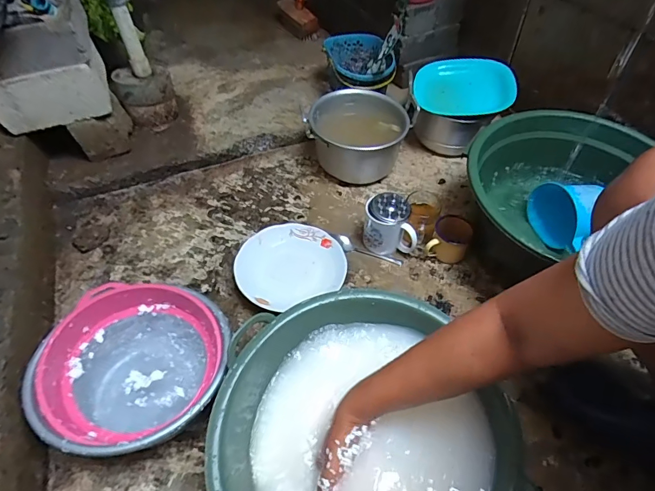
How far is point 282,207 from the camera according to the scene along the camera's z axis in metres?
0.89

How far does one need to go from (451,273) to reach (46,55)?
812 millimetres

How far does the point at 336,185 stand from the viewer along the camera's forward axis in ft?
3.07

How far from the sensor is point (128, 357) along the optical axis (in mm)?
611

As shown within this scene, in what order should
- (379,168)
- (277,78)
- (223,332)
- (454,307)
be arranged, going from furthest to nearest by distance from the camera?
(277,78) → (379,168) → (454,307) → (223,332)

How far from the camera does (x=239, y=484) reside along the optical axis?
50.3cm

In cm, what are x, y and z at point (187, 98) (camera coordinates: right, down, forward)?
(-35.3, -37.6, 109.5)

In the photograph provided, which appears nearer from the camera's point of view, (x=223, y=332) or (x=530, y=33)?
(x=223, y=332)

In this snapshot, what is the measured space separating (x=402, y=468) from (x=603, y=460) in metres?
0.33

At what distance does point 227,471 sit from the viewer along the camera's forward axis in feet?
1.69

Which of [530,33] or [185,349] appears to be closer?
[185,349]

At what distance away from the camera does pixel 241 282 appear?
712 mm

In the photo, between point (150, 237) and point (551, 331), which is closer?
point (551, 331)

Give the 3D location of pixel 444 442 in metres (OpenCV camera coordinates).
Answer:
(0.145, 0.243, 0.487)

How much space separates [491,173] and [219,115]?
667 millimetres

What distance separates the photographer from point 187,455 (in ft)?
1.90

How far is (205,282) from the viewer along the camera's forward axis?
0.77 m

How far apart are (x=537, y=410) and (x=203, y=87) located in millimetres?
1082

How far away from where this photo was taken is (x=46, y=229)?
782mm

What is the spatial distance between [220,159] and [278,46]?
1.935ft

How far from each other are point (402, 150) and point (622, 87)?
1.560 ft

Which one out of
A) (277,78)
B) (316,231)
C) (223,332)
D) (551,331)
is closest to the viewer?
(551,331)

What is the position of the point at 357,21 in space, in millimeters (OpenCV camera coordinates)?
(99, -702, 1288)
